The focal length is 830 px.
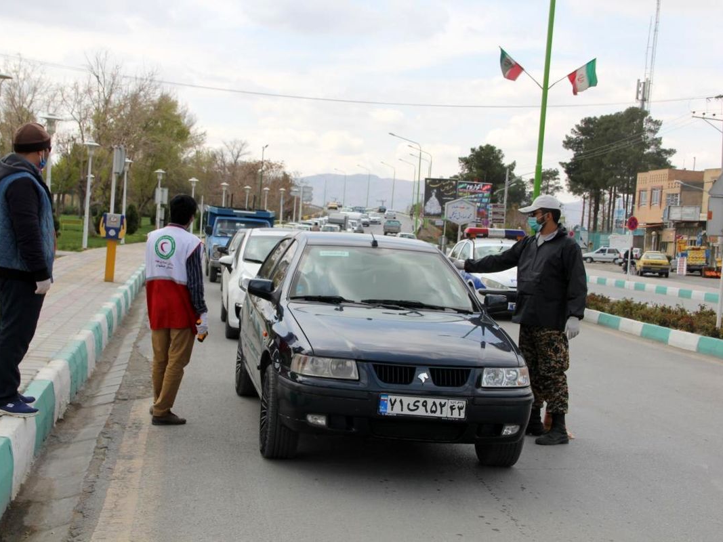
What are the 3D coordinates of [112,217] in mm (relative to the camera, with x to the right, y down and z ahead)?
(-5556, -1200, 18344)

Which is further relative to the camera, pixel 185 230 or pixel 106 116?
pixel 106 116

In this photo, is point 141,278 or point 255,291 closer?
point 255,291

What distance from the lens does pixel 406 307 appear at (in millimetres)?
6025

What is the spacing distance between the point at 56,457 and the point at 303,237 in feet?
8.22

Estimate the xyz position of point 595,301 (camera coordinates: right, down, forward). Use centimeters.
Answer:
(539, 71, 1914)

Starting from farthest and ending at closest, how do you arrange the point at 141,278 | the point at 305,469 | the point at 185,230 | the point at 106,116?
the point at 106,116
the point at 141,278
the point at 185,230
the point at 305,469

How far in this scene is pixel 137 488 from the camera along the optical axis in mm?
4903

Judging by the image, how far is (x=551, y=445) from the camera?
6.48 m

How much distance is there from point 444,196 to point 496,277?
58.9 m

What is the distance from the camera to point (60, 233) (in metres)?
39.3

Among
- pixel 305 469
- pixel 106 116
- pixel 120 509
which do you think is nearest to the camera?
pixel 120 509

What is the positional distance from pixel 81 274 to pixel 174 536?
53.9 ft

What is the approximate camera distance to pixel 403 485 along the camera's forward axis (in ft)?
17.0

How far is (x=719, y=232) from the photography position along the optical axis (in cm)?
1428

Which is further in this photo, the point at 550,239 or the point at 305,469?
the point at 550,239

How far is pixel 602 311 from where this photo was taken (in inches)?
725

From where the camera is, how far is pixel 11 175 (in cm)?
509

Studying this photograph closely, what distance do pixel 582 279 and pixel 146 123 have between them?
165 feet

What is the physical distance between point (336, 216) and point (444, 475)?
239 ft

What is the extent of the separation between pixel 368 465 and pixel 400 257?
5.72 feet

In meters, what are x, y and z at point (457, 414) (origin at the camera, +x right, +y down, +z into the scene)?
(0.57, 0.86, 4.96)

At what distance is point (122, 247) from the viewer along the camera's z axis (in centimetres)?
3657
